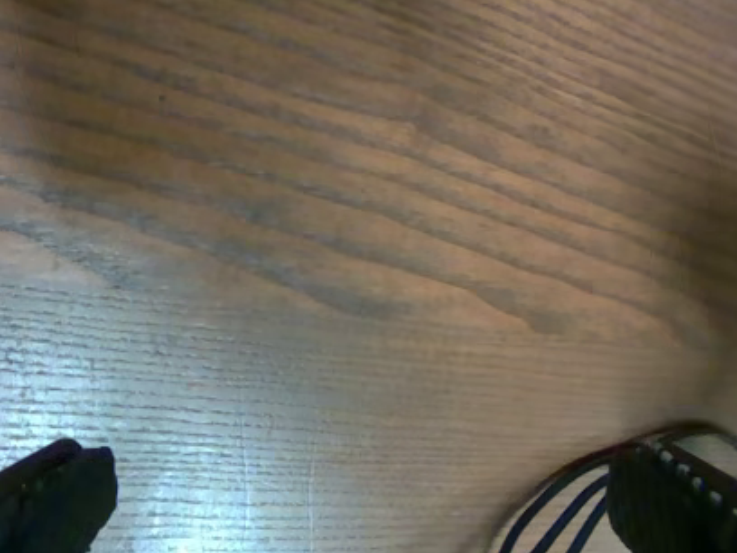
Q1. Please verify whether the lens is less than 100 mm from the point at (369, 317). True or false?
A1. false

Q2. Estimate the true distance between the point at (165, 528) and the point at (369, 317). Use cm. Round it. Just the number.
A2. 10

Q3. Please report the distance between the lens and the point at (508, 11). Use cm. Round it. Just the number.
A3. 21

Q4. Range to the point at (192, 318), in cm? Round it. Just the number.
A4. 19

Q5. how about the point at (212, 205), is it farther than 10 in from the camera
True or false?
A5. false

